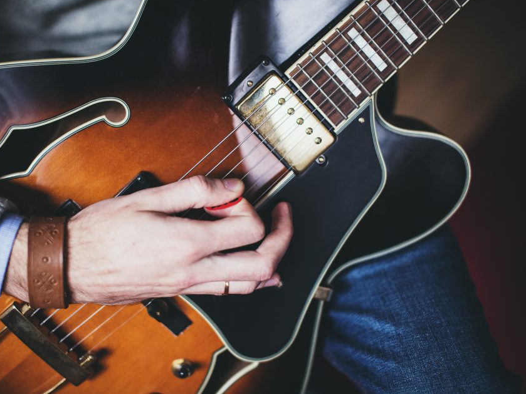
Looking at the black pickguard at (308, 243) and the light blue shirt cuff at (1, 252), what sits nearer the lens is the light blue shirt cuff.
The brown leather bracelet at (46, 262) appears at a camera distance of twenty-eight centimetres.
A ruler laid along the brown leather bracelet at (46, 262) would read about six centimetres.
